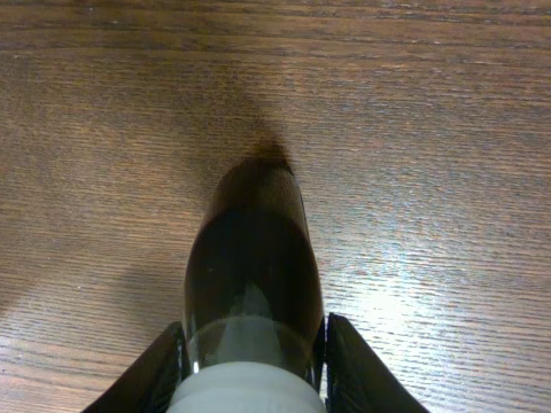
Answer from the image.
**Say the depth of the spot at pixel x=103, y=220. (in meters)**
0.152 meters from the camera.

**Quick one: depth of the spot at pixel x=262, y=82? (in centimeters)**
Roughly 13.1 centimeters from the viewpoint.

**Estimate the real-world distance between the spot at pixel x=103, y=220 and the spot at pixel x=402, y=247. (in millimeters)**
It comes to 124 millimeters.

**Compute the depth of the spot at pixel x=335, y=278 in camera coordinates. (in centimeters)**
Roughly 16.1 centimeters from the viewpoint.

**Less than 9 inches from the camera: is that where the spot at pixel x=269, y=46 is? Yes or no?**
Yes.

